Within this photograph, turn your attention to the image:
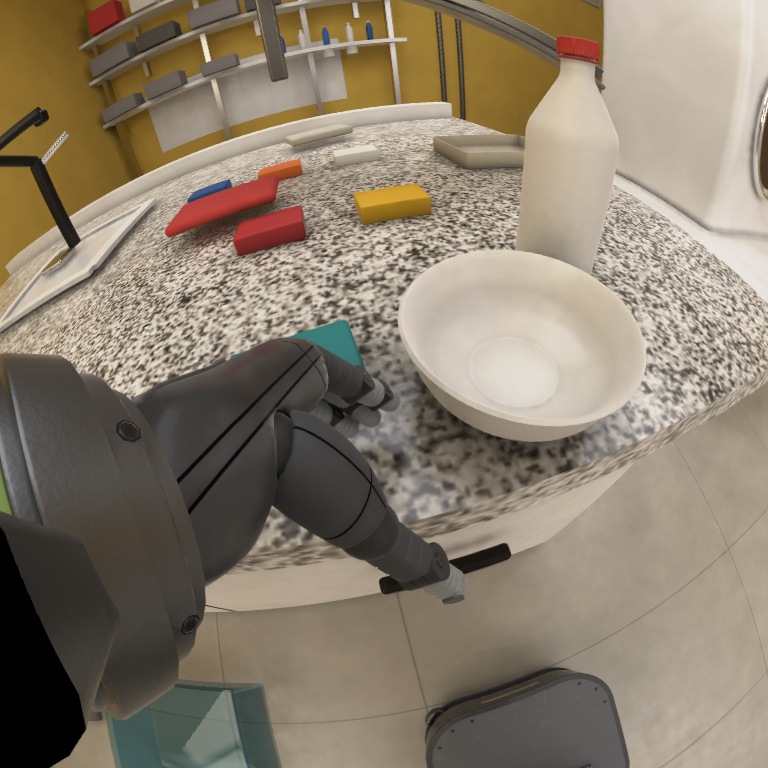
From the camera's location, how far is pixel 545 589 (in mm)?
835

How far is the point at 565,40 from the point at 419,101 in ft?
11.773

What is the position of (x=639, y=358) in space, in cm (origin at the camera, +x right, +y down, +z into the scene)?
(14.2, -1.4, 15.7)

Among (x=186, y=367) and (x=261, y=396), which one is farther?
(x=186, y=367)

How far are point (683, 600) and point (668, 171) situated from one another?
1792mm

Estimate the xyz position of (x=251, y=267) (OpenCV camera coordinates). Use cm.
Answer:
(-15.3, -13.4, 36.6)

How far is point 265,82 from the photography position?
86.51 inches

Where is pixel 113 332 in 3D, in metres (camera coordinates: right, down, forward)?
(-0.330, -0.063, 0.331)

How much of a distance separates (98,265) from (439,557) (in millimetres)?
721

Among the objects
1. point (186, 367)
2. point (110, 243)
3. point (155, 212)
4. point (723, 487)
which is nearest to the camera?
point (186, 367)

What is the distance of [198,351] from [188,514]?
278 millimetres

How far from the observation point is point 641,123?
1033 mm

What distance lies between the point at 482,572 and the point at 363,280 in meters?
0.937

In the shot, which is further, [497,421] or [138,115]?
[138,115]

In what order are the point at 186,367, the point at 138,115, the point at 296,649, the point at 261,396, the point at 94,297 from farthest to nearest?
the point at 138,115
the point at 296,649
the point at 94,297
the point at 186,367
the point at 261,396

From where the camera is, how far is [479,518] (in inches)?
8.00

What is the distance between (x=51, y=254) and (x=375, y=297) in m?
1.360

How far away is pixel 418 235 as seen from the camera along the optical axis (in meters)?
0.367

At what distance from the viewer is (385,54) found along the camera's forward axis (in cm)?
220.2

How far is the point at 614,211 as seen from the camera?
1.320 ft

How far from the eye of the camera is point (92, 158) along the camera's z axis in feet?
5.556

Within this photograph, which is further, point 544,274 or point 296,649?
point 296,649

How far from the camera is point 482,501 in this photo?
176 mm
